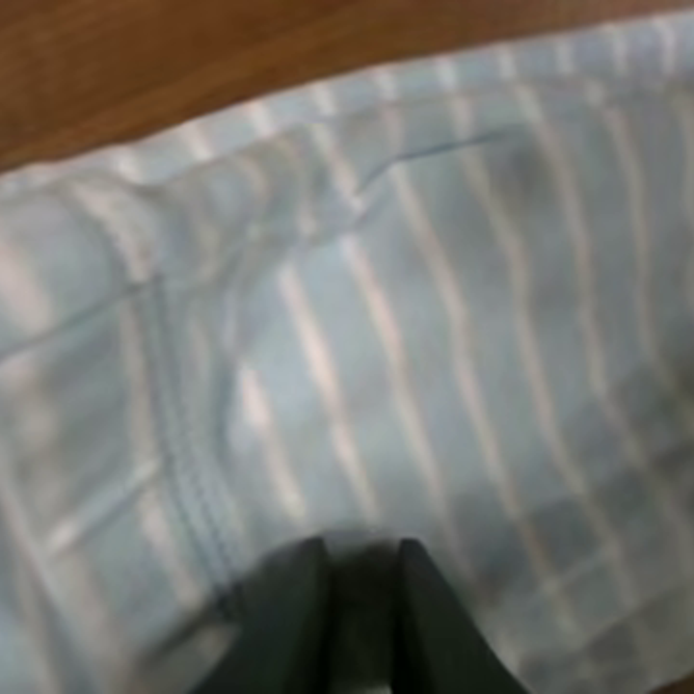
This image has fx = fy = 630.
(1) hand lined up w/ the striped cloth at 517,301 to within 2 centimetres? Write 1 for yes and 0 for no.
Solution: 0
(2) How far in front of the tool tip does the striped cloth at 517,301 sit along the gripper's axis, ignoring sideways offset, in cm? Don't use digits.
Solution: Three centimetres
